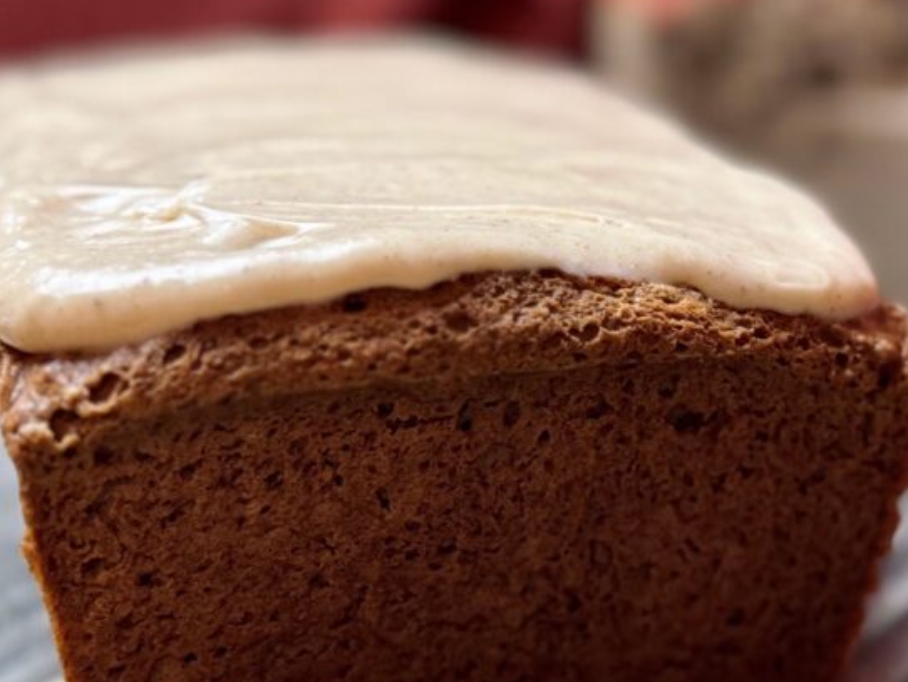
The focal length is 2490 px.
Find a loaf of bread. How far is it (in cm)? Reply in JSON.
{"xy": [443, 515], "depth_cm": 32.1}
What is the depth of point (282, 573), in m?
0.317
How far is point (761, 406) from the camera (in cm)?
32.5
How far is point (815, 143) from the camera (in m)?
0.559
